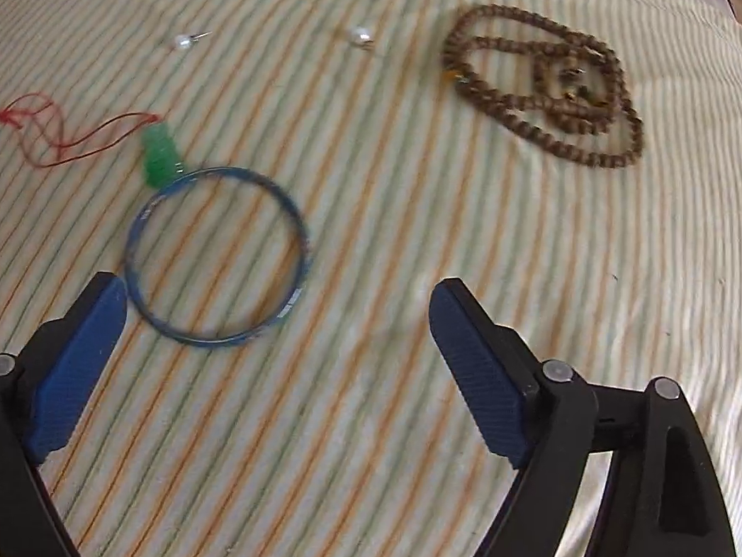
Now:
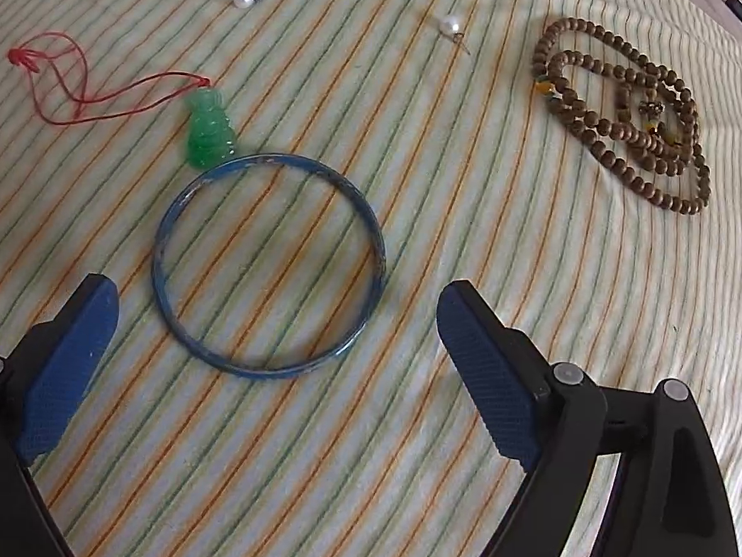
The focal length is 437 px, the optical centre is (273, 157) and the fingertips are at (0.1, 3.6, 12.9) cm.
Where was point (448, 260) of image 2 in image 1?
[366, 238]
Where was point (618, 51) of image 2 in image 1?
[536, 27]
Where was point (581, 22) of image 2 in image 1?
[494, 7]
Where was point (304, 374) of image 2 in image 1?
[250, 340]
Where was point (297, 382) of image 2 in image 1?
[245, 347]
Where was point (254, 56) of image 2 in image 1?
[193, 90]
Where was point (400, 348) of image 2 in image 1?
[330, 313]
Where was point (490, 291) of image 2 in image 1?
[408, 260]
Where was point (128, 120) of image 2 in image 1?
[98, 157]
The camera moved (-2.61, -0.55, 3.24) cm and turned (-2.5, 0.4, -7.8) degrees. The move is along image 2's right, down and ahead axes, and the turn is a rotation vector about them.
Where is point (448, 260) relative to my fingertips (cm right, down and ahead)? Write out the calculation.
In image 1: (366, 238)
Lens distortion: too large to triangulate
Depth: about 12.8 cm
Right of the camera: about 5.5 cm
Down from the camera: about 3.3 cm
Offset = (right, down, depth) - fingertips = (5.5, 3.3, 12.8) - (0.1, 3.6, 12.9) = (5.4, -0.3, -0.1) cm
Would closing now pinch that exact spot? no
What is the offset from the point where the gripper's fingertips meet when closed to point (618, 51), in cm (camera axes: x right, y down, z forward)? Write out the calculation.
In image 1: (536, 27)
Lens distortion: too large to triangulate
Depth: about 17.1 cm
Right of the camera: about 18.1 cm
Down from the camera: about -5.5 cm
Offset = (right, down, depth) - fingertips = (18.1, -5.5, 17.1) - (0.1, 3.6, 12.9) = (18.0, -9.1, 4.2) cm
Would closing now pinch that exact spot? no
